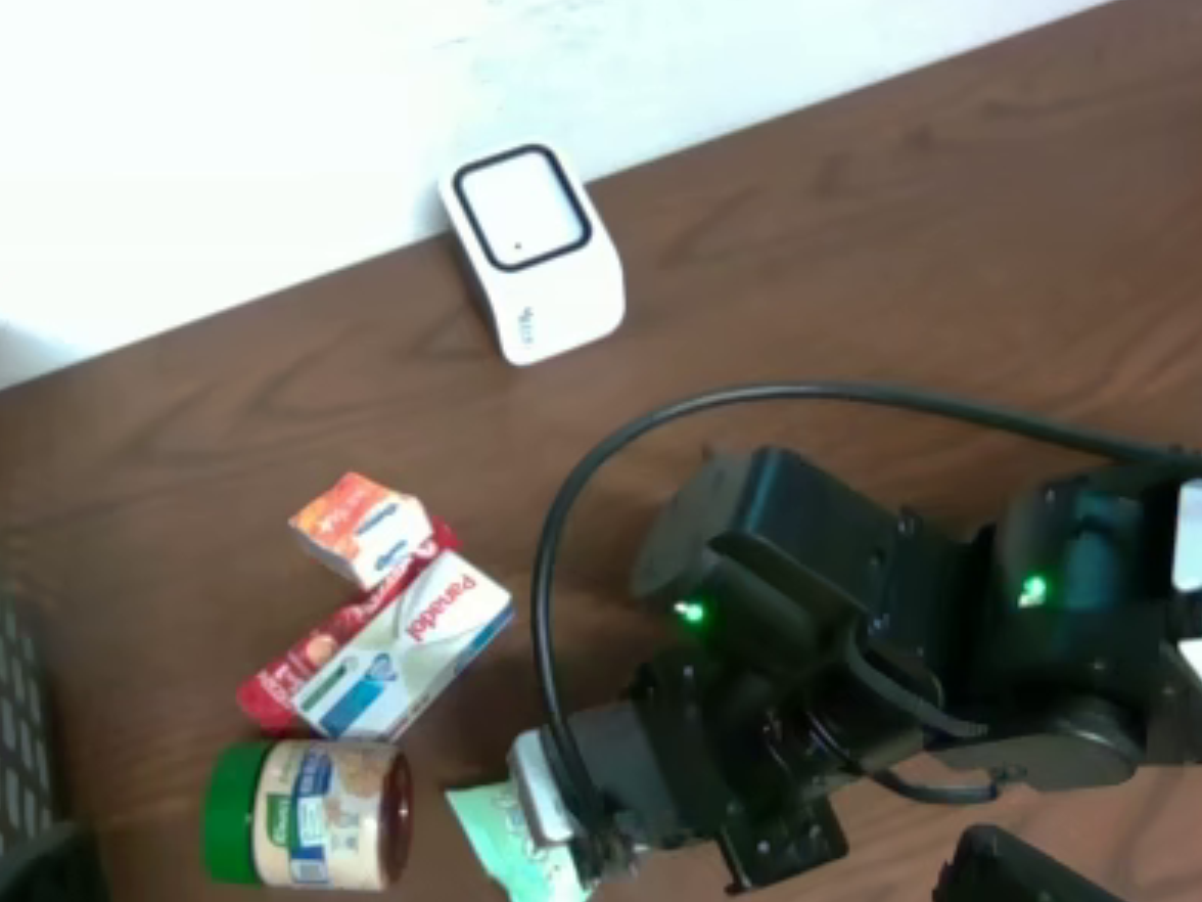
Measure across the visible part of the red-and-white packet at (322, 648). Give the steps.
True span ≈ 15.4 cm
Edges: (252, 719), (445, 526)
Apparent span = √((445 - 252)² + (719 - 526)²) = 273 px
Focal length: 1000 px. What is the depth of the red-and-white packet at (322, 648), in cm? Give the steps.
Distance = focal length · true span / apparent span = 1000 · 15.4 / 273 = 56.4 cm
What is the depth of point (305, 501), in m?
0.623
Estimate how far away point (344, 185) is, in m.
0.687
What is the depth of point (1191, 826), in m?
0.474
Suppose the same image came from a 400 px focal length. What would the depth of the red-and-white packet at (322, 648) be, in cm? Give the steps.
Distance = focal length · true span / apparent span = 400 · 15.4 / 273 = 22.6 cm
